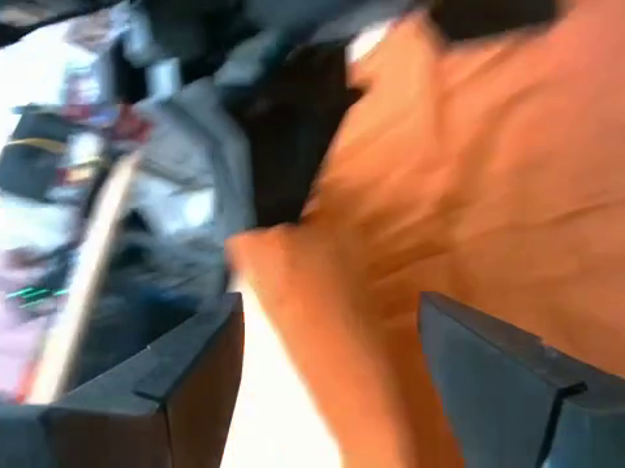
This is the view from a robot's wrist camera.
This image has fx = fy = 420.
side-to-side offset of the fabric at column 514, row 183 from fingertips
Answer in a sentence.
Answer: Relative to the jaws, the side-to-side position of the fabric at column 514, row 183 is 93 millimetres to the right.
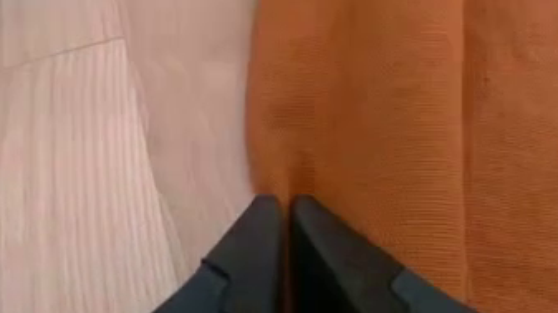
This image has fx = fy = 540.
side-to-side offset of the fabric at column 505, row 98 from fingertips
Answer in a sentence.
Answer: Relative to the jaws, the side-to-side position of the fabric at column 505, row 98 is 51 millimetres to the right.
